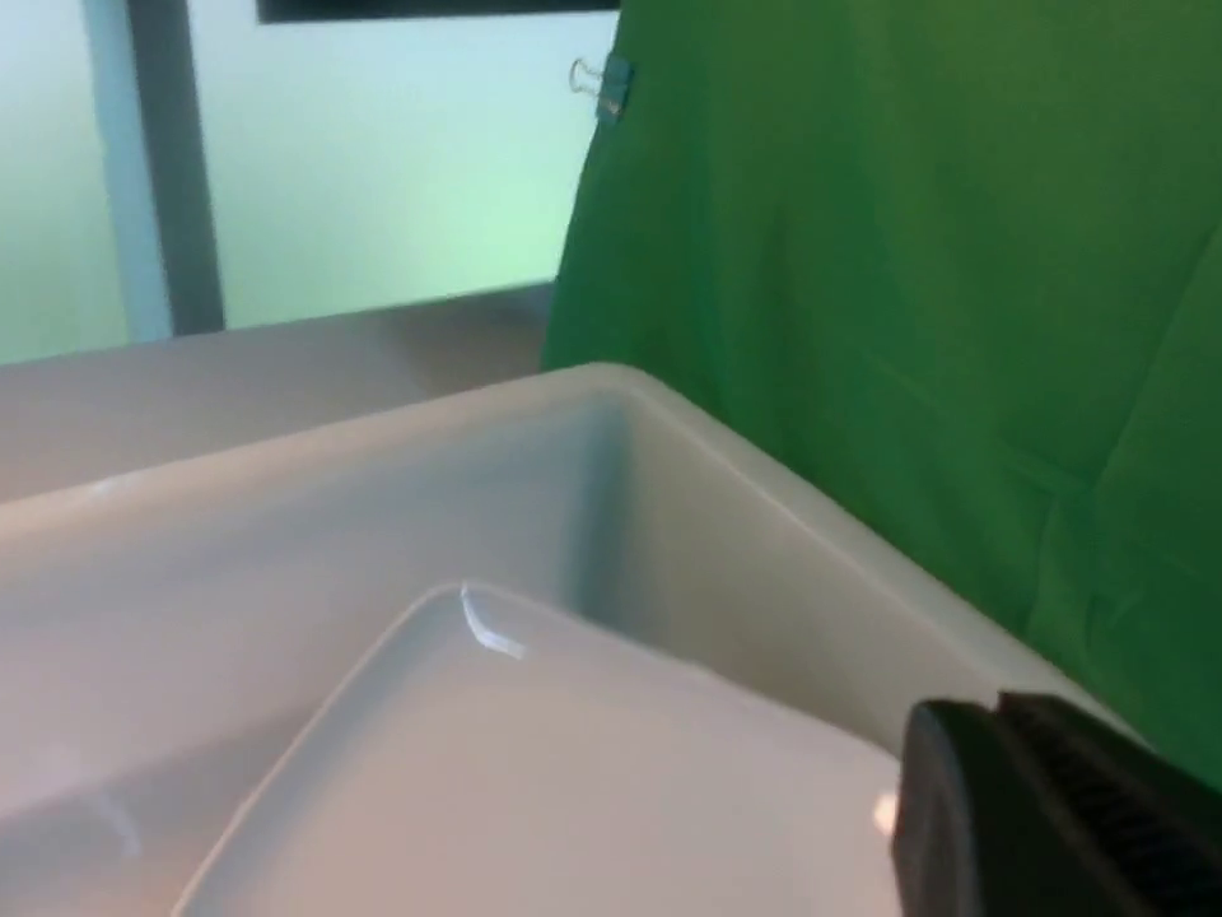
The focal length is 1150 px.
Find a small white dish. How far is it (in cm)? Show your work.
Pixel: (528, 772)
Edges: (289, 750), (880, 750)
Span in pixels = 880 - 289 = 591 px
True span ≈ 23.7 cm
Distance from the camera = focal length · true span / span in pixels = 1150 · 23.7 / 591 = 46.1 cm
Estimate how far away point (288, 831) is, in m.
0.425
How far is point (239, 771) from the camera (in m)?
0.514
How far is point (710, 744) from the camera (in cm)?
48.1
